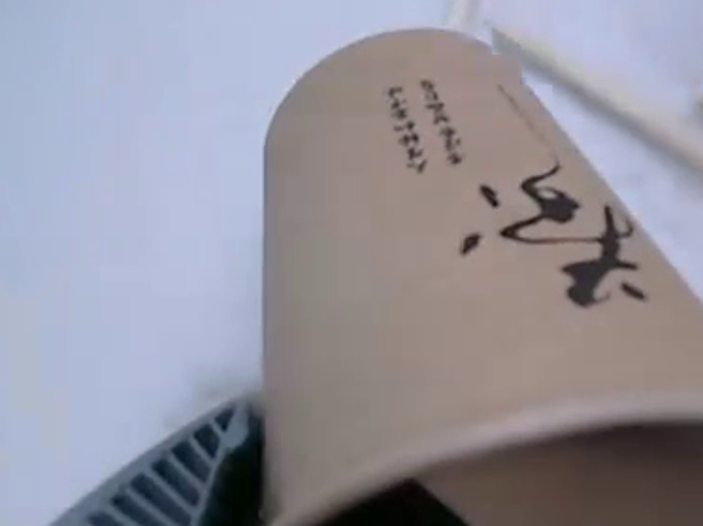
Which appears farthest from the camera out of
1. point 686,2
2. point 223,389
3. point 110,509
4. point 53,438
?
point 53,438

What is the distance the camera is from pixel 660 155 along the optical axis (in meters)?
0.201

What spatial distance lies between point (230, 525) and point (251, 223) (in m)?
0.161

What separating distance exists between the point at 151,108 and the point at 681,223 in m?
0.178

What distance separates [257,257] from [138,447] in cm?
7.7

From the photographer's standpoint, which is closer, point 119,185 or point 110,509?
point 110,509

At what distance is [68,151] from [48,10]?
0.197 ft

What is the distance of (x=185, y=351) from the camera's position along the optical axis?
0.272m

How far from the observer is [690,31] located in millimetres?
200

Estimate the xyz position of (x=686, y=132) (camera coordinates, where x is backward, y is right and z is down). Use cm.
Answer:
(-19.7, 7.6, -2.9)

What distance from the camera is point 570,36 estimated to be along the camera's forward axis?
0.707ft

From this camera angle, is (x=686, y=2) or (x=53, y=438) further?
(x=53, y=438)

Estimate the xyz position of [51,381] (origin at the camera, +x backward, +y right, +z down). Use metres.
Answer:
(-0.304, -0.109, 0.043)

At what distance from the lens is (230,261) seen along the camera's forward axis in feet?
0.872

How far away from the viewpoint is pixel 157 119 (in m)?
0.290

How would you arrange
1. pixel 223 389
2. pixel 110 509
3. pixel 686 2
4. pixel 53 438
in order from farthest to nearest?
pixel 53 438
pixel 223 389
pixel 686 2
pixel 110 509

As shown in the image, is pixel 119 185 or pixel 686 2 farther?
pixel 119 185

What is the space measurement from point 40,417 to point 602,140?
0.216 m

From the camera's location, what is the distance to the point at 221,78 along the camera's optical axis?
0.276 m

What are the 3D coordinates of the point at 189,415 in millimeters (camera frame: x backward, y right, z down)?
(-268, -52, 49)

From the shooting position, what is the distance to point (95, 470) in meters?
0.287

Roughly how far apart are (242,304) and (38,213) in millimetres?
107

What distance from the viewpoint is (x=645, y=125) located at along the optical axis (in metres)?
0.202
